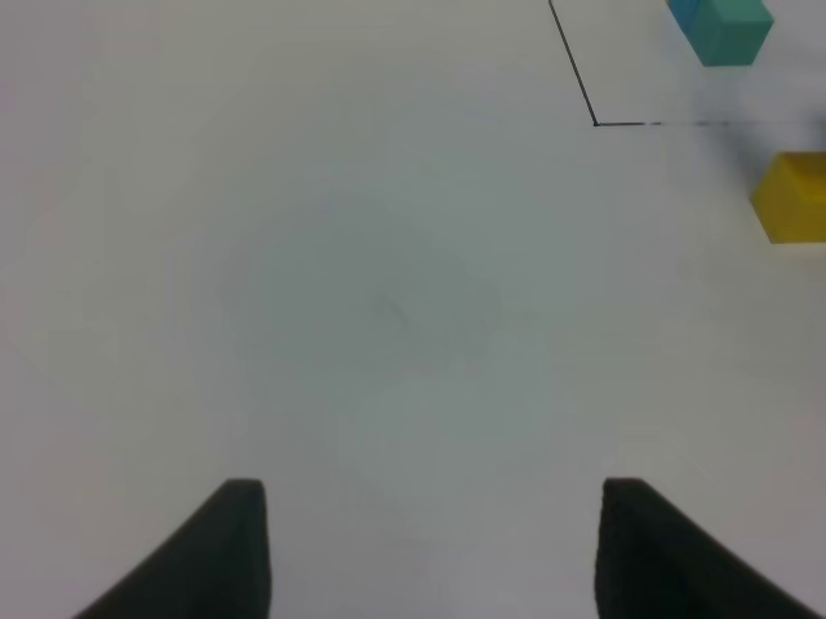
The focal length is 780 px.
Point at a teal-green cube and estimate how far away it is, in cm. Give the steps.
Position in the image: (729, 29)
Endpoints: (688, 32), (767, 32)
Size in pixels = 767 - 688 = 79 px
Actual size: about 5.7 cm
Distance from the camera = focal length * actual size / size in pixels = 780 * 5.7 / 79 = 56.3 cm
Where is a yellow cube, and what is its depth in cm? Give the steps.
Position in the image: (790, 196)
Endpoints: (788, 152), (788, 241)
Size in pixels = 241 - 152 = 89 px
Actual size: about 5.3 cm
Distance from the camera = focal length * actual size / size in pixels = 780 * 5.3 / 89 = 46.4 cm
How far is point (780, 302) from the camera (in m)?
0.46
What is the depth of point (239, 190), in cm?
48.3
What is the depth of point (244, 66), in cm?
55.9
